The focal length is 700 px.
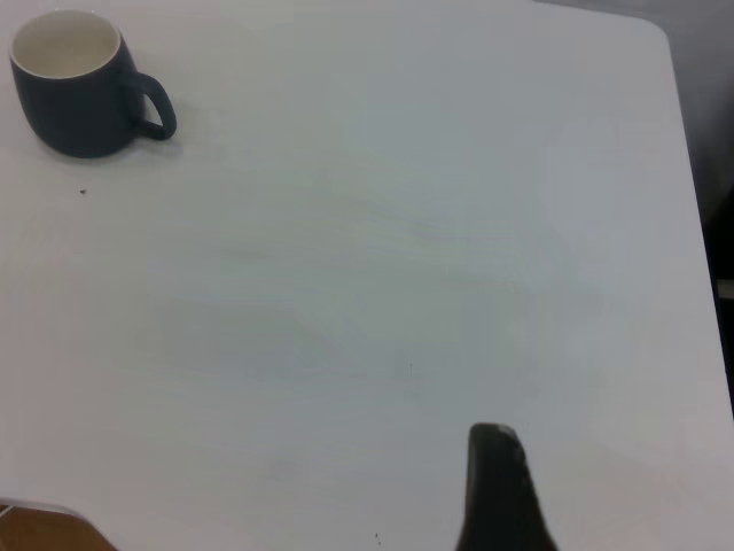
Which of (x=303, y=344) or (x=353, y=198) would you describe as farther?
(x=353, y=198)

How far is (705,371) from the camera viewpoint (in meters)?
0.530

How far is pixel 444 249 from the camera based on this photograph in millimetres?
567

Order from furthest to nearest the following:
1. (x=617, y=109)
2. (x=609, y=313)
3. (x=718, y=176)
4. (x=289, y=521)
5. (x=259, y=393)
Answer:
(x=718, y=176) → (x=617, y=109) → (x=609, y=313) → (x=259, y=393) → (x=289, y=521)

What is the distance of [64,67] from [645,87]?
0.523m

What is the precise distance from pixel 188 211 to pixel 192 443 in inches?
7.57

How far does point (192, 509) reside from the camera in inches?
17.76

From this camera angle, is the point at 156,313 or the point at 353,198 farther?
the point at 353,198

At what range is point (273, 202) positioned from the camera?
1.894 ft

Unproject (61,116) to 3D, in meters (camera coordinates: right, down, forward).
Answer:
(-0.229, -0.127, 0.540)

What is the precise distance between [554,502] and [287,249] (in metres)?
0.270

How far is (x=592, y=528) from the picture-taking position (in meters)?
0.465

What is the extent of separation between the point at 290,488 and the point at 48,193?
0.308 metres

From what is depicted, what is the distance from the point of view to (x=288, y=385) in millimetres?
498

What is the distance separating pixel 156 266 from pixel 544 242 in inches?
12.28

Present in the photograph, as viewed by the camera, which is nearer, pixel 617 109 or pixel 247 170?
pixel 247 170

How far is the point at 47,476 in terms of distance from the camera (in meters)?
0.454

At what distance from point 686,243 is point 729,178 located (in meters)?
0.469

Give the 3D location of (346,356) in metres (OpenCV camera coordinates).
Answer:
(-0.010, 0.055, 0.513)

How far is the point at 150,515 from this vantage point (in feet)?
1.467

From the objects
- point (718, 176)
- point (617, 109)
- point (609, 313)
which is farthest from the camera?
point (718, 176)

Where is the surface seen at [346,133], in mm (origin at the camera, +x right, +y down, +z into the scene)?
(-12, -132, 622)

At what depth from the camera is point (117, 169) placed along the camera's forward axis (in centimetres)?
58.2
